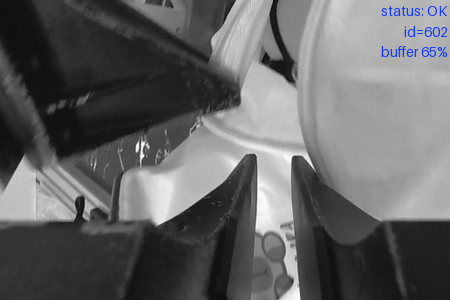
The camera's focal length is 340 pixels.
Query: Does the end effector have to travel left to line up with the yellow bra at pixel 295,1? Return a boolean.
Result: false
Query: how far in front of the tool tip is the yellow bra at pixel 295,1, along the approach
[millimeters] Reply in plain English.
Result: Roughly 158 millimeters ahead of the tips.
